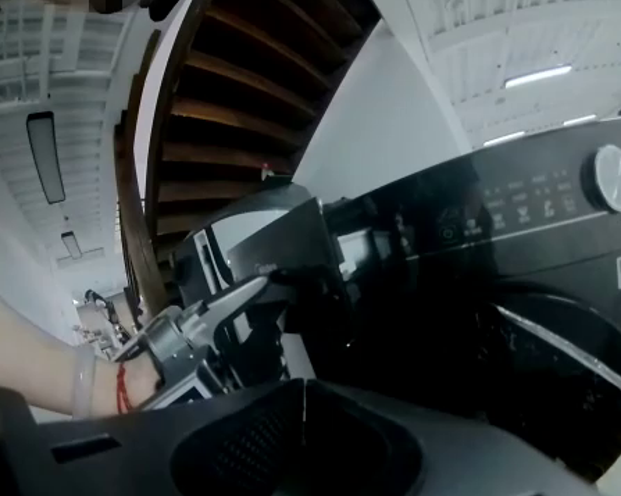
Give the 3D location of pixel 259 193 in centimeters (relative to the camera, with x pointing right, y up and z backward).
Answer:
(-17.7, 18.9, -71.4)

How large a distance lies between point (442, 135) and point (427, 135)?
0.12 metres

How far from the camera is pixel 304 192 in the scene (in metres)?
0.87

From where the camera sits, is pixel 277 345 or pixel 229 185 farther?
pixel 229 185

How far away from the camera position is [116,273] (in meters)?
3.61

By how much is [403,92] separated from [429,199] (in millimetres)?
1864

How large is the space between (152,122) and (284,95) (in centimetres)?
94.1

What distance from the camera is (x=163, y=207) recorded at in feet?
4.36

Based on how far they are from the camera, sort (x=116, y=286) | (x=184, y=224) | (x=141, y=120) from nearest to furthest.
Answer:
(x=141, y=120) → (x=184, y=224) → (x=116, y=286)

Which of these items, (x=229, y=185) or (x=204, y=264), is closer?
(x=204, y=264)

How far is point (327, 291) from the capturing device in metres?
0.20

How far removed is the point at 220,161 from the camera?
1415 millimetres

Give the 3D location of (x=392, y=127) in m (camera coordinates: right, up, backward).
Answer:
(0.663, 1.002, -1.568)

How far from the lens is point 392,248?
0.25 meters

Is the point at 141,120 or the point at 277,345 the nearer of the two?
the point at 277,345

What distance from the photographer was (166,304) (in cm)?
129.8

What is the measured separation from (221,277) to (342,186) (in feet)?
4.85

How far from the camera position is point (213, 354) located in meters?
0.14

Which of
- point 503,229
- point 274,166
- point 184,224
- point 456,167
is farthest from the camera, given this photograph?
point 274,166

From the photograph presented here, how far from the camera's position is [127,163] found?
1332 millimetres

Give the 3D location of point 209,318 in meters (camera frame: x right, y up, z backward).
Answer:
(-0.098, -0.066, -0.182)

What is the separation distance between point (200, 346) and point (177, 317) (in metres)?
0.05

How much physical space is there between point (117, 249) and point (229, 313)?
5.41 meters
